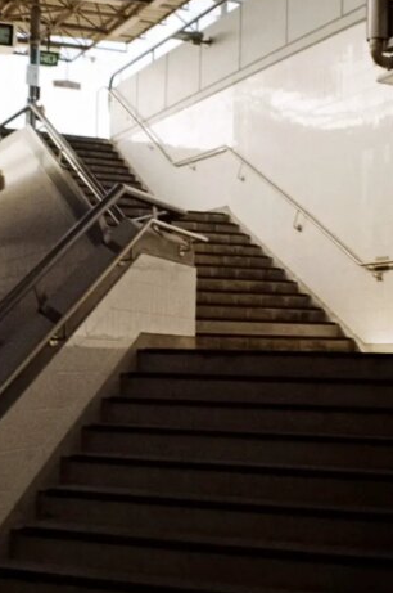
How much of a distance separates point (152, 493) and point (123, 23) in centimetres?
2051

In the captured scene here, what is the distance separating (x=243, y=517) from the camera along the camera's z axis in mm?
4817

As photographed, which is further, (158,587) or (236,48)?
(236,48)

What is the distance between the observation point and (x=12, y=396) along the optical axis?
506 cm

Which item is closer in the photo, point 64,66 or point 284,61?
point 284,61

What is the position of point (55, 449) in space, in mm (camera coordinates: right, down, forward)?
(-786, 853, 5417)

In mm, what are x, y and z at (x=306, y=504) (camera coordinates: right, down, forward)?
(532, 1014, 4810)

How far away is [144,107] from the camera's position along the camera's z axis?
14.8 m

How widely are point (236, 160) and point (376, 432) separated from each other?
6990mm

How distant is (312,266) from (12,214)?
3.62 metres

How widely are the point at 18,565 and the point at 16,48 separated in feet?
69.2

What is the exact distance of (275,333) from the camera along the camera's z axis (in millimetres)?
8791

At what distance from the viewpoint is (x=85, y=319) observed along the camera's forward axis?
582cm

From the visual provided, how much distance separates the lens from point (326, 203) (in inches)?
392

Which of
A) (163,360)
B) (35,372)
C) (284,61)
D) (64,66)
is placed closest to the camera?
(35,372)

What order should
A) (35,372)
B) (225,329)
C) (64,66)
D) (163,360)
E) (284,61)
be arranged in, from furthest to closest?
1. (64,66)
2. (284,61)
3. (225,329)
4. (163,360)
5. (35,372)

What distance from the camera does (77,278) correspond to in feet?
20.3

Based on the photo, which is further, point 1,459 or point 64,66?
point 64,66

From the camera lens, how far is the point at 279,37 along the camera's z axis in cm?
1113

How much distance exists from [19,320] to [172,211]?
1391 millimetres

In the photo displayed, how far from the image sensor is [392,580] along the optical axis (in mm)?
4266

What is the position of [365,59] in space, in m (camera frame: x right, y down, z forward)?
(1.62, -2.27, 9.52)

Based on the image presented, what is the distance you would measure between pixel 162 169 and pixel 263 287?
15.8 ft
